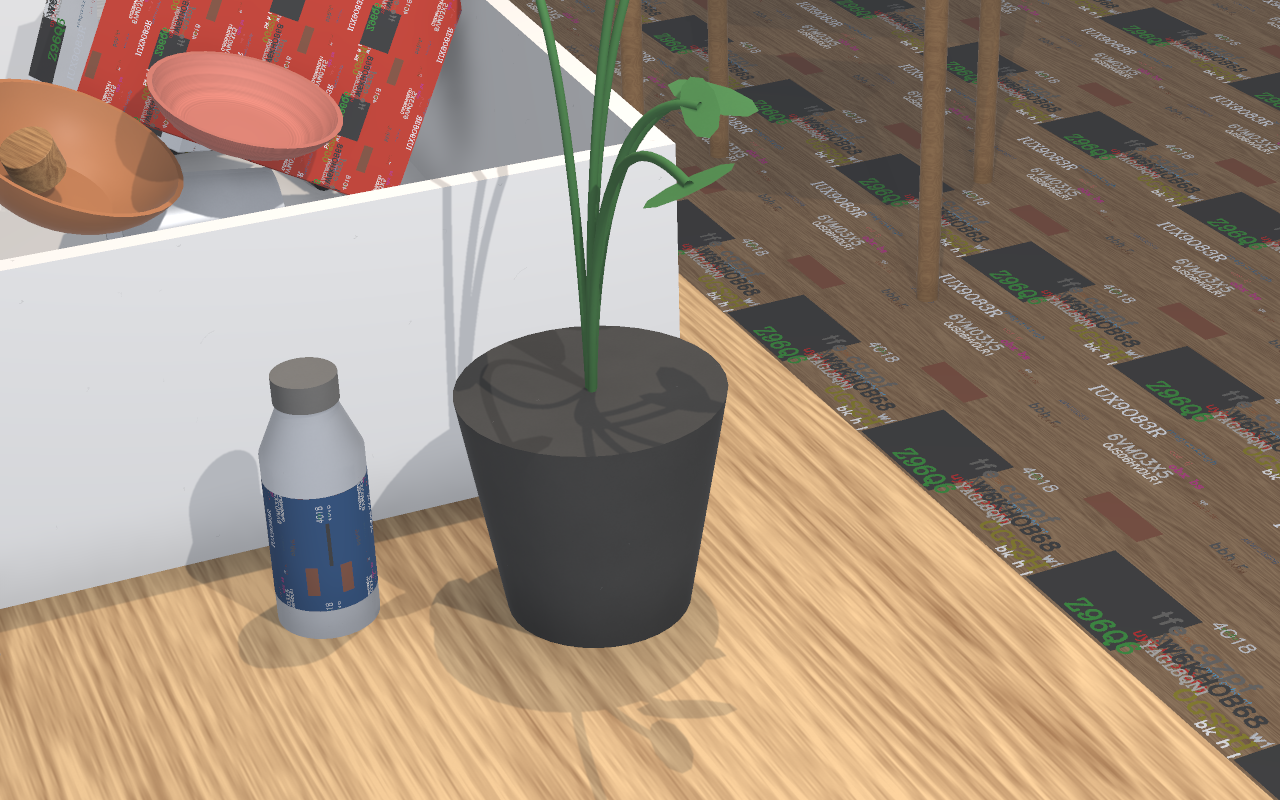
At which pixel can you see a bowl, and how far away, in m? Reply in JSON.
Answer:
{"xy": [243, 105], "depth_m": 1.352}

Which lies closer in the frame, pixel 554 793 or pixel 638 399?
pixel 554 793

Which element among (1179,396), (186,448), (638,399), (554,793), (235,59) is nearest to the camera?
(554,793)

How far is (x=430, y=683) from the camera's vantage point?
40.76 inches

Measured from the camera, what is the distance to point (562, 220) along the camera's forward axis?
1.125 m

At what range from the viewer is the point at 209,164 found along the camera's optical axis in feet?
5.109

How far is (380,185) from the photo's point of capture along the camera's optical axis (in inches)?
54.83

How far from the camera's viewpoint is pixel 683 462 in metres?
1.009

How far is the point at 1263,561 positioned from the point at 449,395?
143.9 centimetres

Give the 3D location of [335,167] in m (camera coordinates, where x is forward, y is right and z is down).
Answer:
(1.386, -0.181, -0.138)

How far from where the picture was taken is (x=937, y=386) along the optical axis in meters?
2.720

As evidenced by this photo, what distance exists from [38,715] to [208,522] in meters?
0.138

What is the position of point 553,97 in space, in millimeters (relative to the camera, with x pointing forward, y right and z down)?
(1250, -46, -162)

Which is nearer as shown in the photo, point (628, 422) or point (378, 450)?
point (628, 422)

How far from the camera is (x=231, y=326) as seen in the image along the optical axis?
108.1cm

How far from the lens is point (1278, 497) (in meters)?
2.482

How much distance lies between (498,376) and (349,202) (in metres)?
0.111

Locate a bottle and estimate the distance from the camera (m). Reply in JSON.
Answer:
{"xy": [317, 505], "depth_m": 1.034}

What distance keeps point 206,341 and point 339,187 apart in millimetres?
327
